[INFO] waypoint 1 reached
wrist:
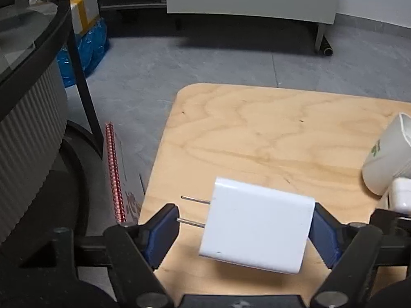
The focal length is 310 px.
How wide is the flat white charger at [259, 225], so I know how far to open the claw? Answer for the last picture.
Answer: 1.9 inches
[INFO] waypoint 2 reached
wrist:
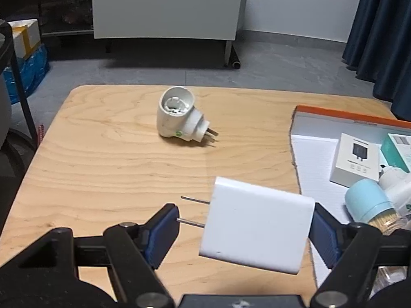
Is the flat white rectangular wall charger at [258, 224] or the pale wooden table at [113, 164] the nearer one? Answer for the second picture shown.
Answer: The flat white rectangular wall charger
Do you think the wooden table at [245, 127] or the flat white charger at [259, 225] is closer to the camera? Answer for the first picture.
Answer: The flat white charger
